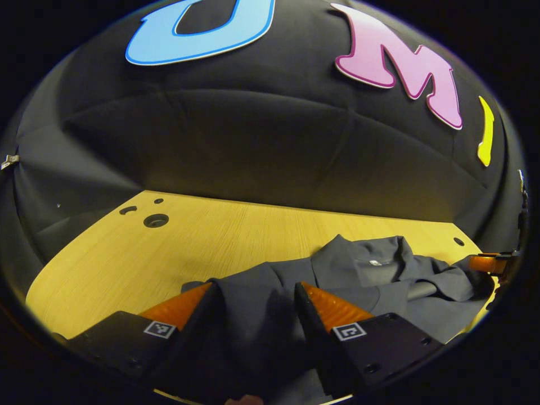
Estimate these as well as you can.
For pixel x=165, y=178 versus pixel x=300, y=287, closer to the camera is pixel x=300, y=287.
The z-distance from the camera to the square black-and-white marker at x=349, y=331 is 2.3 inches.
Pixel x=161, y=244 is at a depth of 9.8 inches.
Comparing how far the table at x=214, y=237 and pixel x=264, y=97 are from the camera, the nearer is pixel x=264, y=97.
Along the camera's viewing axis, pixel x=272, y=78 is 8.7 inches out.
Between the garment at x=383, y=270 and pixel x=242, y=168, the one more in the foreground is the garment at x=383, y=270.
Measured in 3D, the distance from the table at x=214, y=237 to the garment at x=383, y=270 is 11.7 inches.
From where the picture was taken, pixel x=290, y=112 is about 10.3 inches away.
